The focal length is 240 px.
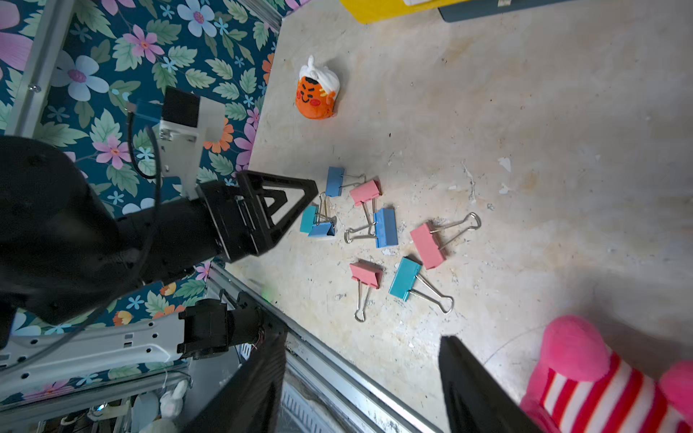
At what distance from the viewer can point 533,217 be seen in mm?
258

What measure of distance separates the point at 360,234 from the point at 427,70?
25.9 cm

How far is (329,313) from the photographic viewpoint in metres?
0.410

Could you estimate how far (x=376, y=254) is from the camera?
0.373 m

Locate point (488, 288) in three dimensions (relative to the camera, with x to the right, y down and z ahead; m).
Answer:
(0.147, 0.082, 0.272)

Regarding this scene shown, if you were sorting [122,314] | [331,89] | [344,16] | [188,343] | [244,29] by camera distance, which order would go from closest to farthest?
[188,343]
[331,89]
[344,16]
[122,314]
[244,29]

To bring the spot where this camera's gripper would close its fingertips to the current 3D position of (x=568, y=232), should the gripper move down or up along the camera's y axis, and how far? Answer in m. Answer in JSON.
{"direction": "up", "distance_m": 0.031}

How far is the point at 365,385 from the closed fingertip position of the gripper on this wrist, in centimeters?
31.0

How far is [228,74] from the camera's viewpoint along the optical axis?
72.2 centimetres

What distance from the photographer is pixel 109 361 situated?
33.2 centimetres

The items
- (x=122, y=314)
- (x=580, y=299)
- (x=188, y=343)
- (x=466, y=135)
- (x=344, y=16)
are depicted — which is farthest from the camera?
(x=122, y=314)

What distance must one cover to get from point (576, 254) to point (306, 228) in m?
0.393

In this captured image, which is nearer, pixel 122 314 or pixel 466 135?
pixel 466 135

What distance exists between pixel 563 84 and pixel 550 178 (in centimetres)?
9.7

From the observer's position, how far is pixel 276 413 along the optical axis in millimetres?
87

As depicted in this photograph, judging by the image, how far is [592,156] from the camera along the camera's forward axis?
0.777ft

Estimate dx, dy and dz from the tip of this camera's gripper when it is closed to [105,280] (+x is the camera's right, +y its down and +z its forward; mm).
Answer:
(-164, -9, 60)

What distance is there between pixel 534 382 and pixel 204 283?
0.833m

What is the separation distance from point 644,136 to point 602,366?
192 mm

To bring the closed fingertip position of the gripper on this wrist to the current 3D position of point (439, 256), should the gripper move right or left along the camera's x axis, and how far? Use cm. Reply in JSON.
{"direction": "right", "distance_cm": 10.0}

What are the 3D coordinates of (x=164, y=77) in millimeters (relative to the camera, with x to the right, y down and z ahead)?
(-493, -318, 612)

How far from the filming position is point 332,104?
0.483 metres

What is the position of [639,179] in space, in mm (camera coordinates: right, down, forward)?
(251, -26, 215)

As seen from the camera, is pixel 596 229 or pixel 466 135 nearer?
pixel 596 229

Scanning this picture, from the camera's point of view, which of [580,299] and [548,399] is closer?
[548,399]

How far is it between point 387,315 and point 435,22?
0.422 metres

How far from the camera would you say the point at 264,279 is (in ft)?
1.800
